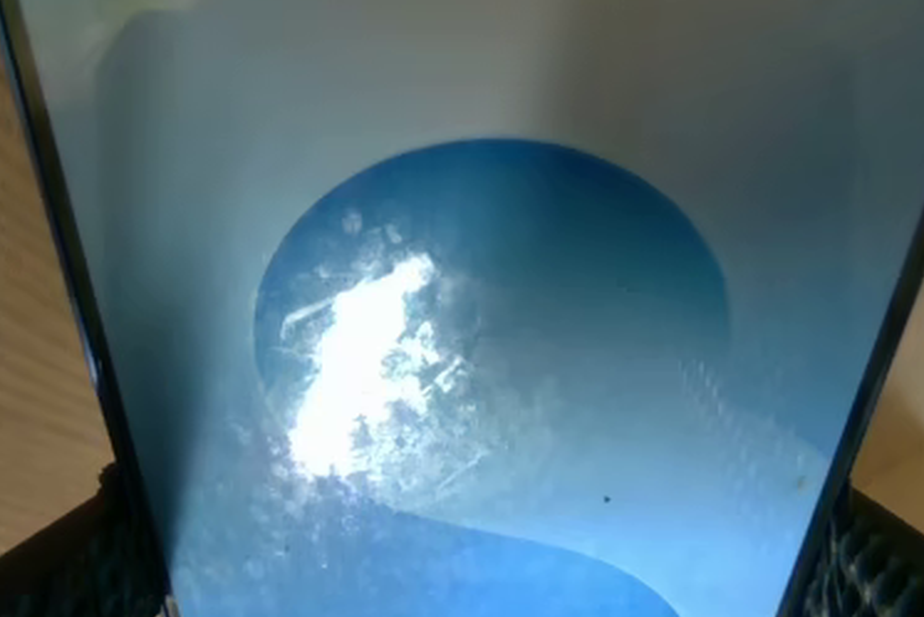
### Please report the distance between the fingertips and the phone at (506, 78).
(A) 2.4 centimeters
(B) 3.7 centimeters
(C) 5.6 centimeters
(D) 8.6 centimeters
C

